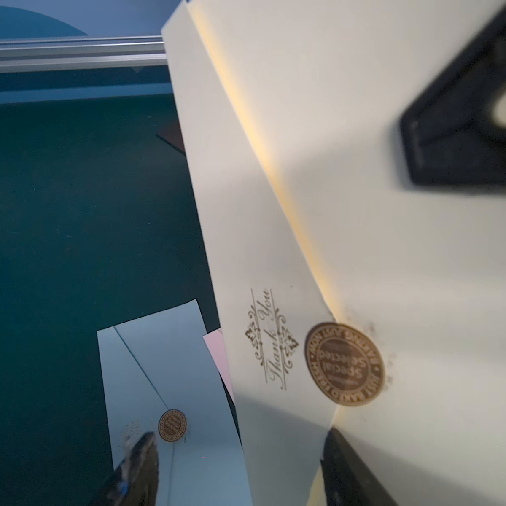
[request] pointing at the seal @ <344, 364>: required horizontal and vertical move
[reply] Go 3.0 cm to the right and 2.9 cm up.
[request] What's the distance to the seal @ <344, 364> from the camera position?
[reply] The depth is 8.2 cm.
